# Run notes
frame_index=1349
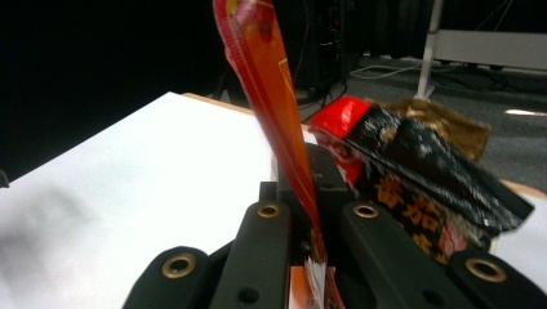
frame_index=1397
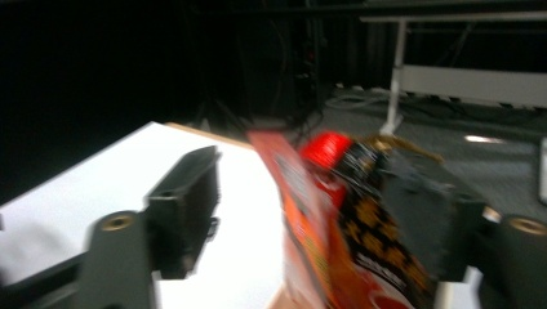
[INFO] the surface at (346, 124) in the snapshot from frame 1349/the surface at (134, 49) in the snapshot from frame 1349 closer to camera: the surface at (346, 124) in the snapshot from frame 1349
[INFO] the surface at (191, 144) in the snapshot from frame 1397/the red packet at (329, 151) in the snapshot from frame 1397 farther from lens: the surface at (191, 144) in the snapshot from frame 1397
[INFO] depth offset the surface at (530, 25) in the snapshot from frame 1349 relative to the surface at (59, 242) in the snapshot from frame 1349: 0.95 m
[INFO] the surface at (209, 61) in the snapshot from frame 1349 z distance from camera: 1.70 m
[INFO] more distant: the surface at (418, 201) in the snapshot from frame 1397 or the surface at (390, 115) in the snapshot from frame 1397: the surface at (390, 115) in the snapshot from frame 1397
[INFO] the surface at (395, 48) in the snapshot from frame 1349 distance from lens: 2.05 m
